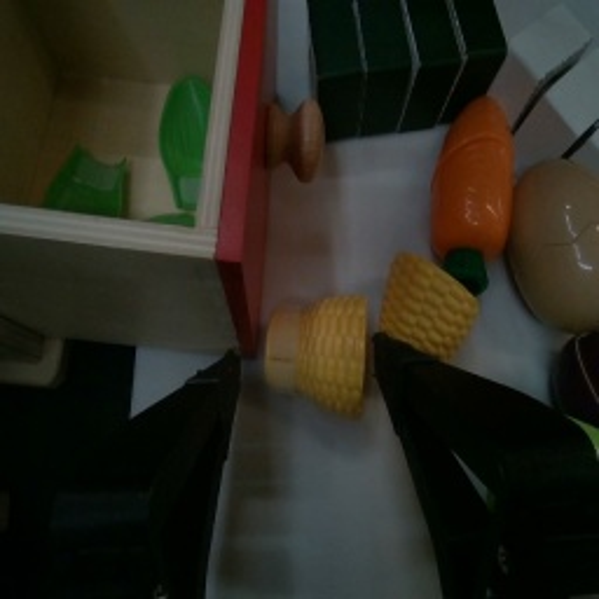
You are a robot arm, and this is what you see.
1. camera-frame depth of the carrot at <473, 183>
About 147 millimeters
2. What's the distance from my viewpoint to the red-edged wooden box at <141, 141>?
About 182 millimeters
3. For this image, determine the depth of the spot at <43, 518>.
About 148 millimeters
